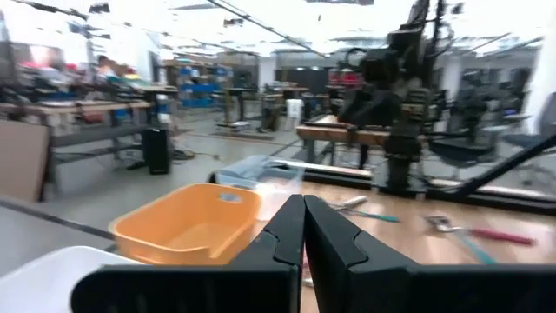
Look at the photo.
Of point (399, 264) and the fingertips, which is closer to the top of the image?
the fingertips
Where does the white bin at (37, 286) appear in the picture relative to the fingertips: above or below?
below
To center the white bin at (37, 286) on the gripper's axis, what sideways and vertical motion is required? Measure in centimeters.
24.9 left and 15.7 down
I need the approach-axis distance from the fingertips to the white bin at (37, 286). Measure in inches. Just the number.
4.6
